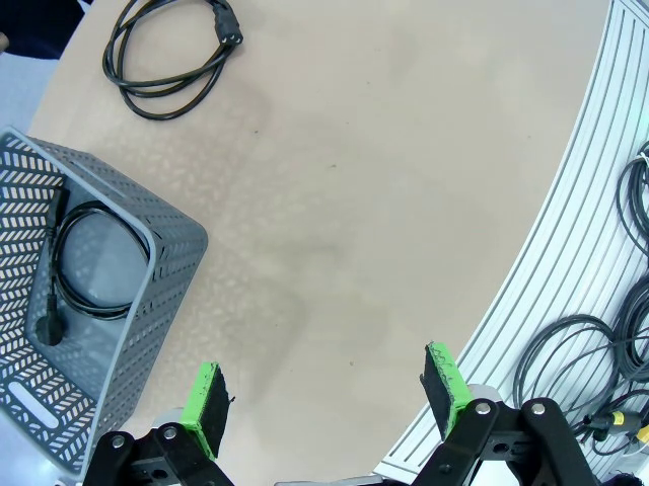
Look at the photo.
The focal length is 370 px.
Let me check the distance from pixel (627,307) to pixel (409,352).
A. 8.9 inches B. 17.4 inches
=> B. 17.4 inches
Does the gap between the lens and pixel (343,298) exceed 5.8 inches?
A. No B. Yes
=> B. Yes
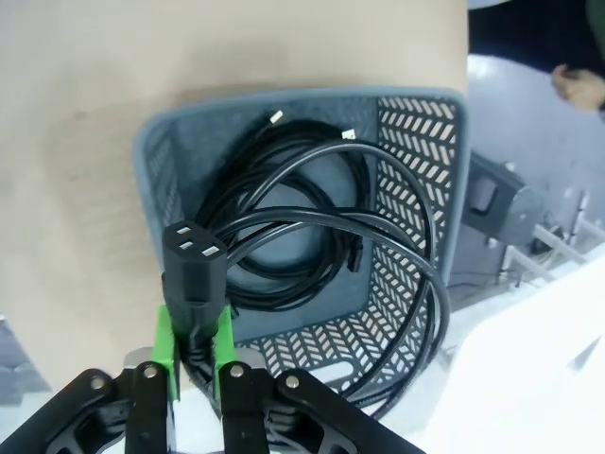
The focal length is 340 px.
Let me check the distance from pixel (484,402) to pixel (507,322).
A. 13.9 inches B. 8.9 inches
=> A. 13.9 inches
Does the gap between the lens and pixel (353,164) exceed 20 inches?
A. Yes B. No
=> B. No
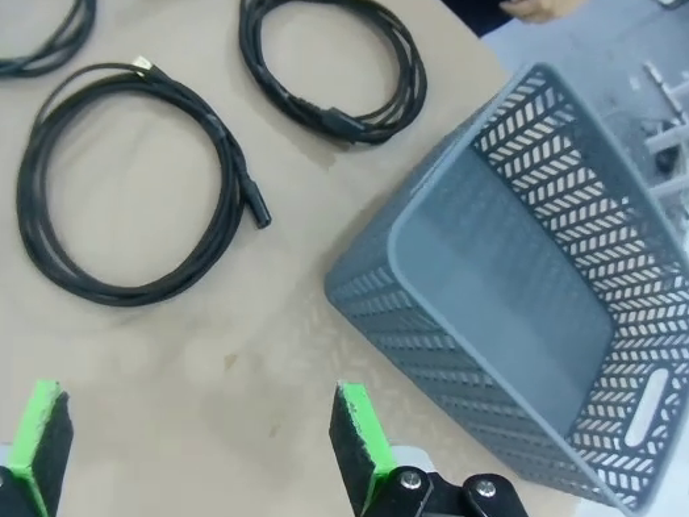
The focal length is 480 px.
Let me check the distance from pixel (178,104) to pixel (157,365).
A. 4.6 inches B. 7.3 inches
=> B. 7.3 inches
Does the gap between the lens and pixel (680,96) exceed 39 inches?
A. Yes B. No
=> A. Yes
